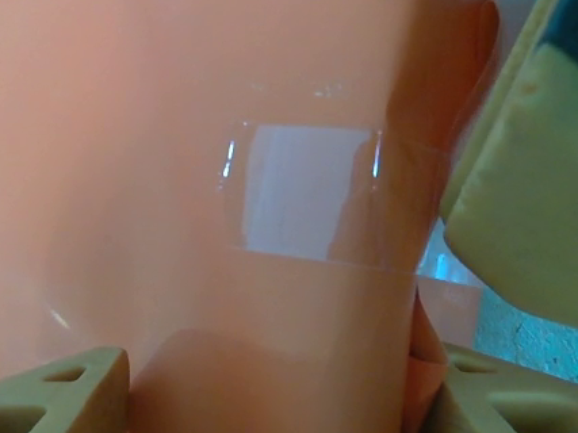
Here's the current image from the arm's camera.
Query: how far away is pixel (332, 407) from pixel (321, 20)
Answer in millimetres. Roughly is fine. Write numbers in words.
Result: Fifty-seven millimetres
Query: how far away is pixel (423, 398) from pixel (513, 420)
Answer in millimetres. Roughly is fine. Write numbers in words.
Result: Fifteen millimetres
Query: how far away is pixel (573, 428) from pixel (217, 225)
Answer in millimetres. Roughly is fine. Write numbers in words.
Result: Fifty-six millimetres
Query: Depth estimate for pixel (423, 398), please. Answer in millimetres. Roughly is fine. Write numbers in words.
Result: Seventy-two millimetres
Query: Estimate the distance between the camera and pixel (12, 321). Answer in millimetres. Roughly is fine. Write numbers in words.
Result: One hundred twelve millimetres
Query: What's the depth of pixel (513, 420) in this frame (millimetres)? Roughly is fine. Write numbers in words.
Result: Seventy-seven millimetres
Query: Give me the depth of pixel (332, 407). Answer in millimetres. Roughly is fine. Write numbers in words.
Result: Seventy-two millimetres
